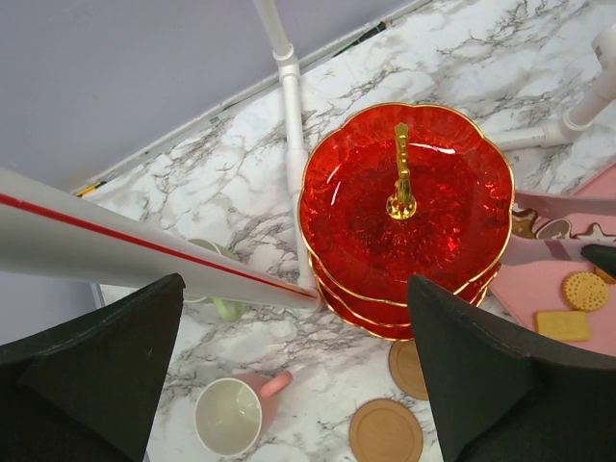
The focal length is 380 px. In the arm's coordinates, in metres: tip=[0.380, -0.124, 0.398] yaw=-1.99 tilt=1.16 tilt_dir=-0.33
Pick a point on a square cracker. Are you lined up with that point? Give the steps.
Square cracker: at (563, 326)
Where the gripper would land if lowered straight down: (361, 325)
Offset right in the image ≈ 0.243 m
Offset up in the image ≈ -0.005 m
Image right, in the arm's axes = (cos(yaw), sin(yaw)) = (cos(-1.99), sin(-1.99)) = (-0.407, -0.913)
Image up, in the arm's axes = (-sin(yaw), cos(yaw)) = (0.913, -0.407)
Move = offset right × image right + offset up × image up = 0.243 × (-0.407, -0.913) + (-0.005) × (0.913, -0.407) = (-0.103, -0.220) m
Target = tip + move = (0.380, -0.124) + (-0.103, -0.220) = (0.277, -0.344) m
Length of the move = √((-0.103)² + (-0.220)²) = 0.243 m
Lined up (within 0.02 m)? 0.243 ≥ 0.02, so no
